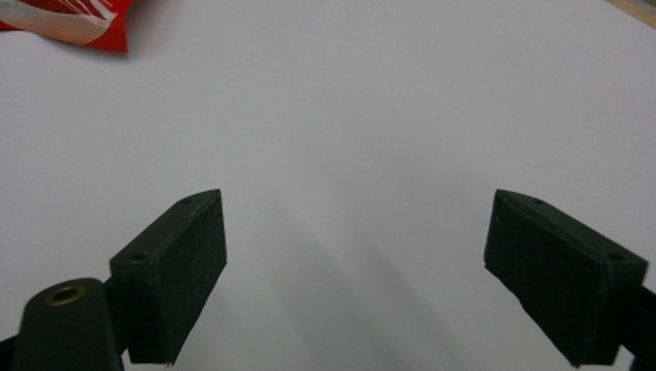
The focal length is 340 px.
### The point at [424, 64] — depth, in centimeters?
21.6 centimeters

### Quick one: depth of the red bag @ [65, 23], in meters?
0.171 meters

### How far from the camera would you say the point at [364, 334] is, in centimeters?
12.3 centimeters

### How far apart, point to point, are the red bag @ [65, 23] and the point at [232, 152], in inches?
4.4 inches

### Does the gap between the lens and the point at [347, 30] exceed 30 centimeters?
no

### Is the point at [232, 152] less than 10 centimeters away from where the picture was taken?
no

